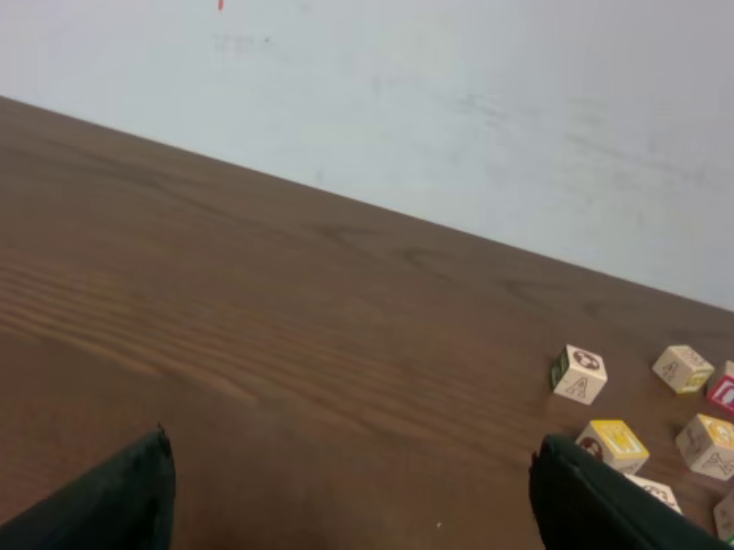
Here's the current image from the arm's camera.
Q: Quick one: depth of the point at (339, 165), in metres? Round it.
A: 0.58
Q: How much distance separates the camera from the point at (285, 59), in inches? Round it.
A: 21
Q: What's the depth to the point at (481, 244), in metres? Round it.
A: 0.60
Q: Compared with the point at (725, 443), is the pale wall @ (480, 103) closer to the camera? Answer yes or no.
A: no
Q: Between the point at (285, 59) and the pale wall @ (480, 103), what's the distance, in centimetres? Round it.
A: 21
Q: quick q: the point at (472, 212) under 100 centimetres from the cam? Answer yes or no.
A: yes
